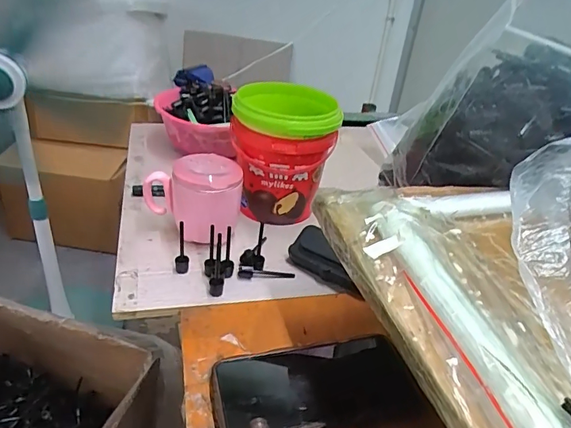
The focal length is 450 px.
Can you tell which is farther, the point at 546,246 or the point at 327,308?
the point at 327,308

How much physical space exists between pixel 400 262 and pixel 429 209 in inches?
2.65

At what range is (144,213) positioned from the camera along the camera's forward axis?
1.910 feet

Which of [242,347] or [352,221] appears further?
[242,347]

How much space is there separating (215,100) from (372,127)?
0.938 feet

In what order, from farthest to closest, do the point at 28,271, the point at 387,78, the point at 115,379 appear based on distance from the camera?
the point at 387,78 → the point at 28,271 → the point at 115,379

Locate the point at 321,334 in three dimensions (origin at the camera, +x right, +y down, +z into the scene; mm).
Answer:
(35, 115, 429)

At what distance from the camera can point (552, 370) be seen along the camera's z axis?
240mm

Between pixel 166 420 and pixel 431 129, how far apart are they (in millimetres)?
587

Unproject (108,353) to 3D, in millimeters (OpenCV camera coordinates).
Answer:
(-302, 237, 766)

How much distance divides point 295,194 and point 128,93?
120.4 centimetres

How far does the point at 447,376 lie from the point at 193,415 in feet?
0.69

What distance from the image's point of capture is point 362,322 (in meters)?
0.44

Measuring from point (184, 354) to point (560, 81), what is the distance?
1.373 ft

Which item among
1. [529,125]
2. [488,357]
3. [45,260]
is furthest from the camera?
[45,260]

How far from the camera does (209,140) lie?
68.4 cm

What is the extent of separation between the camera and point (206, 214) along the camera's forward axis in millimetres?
544

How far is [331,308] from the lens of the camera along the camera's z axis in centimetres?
46.2

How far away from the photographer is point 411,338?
253 mm

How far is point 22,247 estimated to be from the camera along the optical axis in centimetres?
158.5

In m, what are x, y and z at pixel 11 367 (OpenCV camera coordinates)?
(-0.559, 0.313, 0.915)

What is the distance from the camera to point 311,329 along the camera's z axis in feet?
1.43

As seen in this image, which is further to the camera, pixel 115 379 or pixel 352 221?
pixel 115 379
